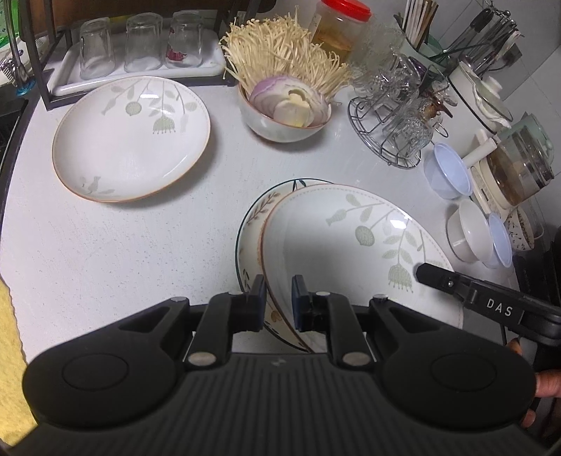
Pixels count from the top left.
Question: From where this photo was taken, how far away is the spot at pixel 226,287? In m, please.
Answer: Roughly 0.241 m

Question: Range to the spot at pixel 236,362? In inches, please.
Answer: Roughly 2.3 in

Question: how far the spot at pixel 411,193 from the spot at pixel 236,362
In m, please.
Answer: Roughly 0.420 m

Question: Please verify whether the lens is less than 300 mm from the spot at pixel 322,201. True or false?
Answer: True

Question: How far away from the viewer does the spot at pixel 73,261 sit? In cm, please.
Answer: Roughly 19.4 cm

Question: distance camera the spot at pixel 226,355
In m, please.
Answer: Roughly 0.062 m

